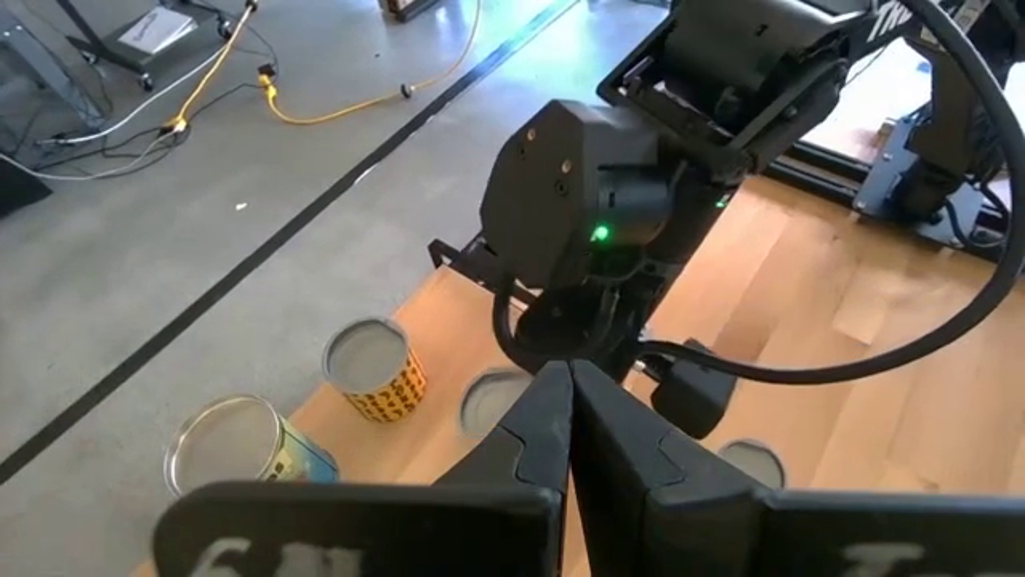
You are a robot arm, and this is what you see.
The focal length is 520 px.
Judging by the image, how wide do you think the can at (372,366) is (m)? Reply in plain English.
It's about 0.083m across.
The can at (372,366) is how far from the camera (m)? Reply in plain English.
Approximately 0.383m.
